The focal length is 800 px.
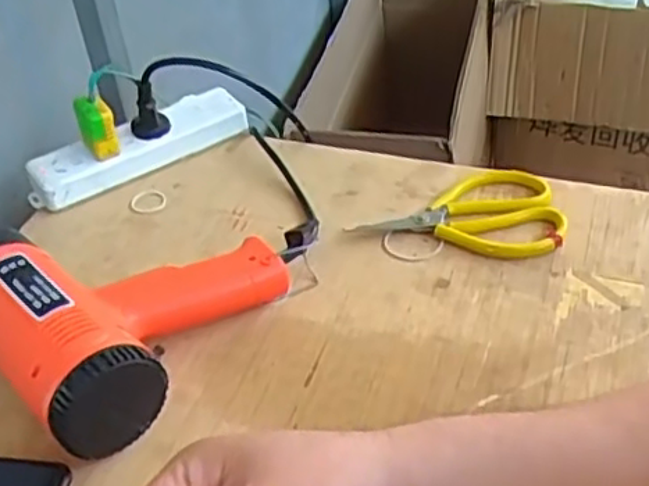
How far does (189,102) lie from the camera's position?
2.385ft

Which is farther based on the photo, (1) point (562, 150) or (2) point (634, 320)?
(1) point (562, 150)

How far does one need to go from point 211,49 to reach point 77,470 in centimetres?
77.1

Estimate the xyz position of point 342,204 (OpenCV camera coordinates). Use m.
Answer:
(0.015, -0.032, 0.663)

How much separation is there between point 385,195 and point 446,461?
1.115 feet

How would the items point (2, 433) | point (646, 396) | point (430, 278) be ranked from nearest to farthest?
point (646, 396) → point (2, 433) → point (430, 278)

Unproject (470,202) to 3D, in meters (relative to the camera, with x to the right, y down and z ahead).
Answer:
(0.118, -0.033, 0.645)

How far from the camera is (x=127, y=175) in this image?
687 mm

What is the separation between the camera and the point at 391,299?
0.570 meters

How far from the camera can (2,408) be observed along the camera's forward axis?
1.719 ft

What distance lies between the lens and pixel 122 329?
48.8cm

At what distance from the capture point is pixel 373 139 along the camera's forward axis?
116.1cm

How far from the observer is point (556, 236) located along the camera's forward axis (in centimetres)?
60.2

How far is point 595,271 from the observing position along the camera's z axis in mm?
582

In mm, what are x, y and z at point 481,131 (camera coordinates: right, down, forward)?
(296, -211, 1503)

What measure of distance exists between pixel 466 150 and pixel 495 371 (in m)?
1.067

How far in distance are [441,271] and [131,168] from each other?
0.926ft

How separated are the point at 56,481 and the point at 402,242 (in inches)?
11.63

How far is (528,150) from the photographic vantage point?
1.565m

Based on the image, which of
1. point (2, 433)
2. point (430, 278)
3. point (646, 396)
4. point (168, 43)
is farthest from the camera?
point (168, 43)

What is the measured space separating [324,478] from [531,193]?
1.238 ft

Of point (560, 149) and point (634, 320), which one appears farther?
point (560, 149)
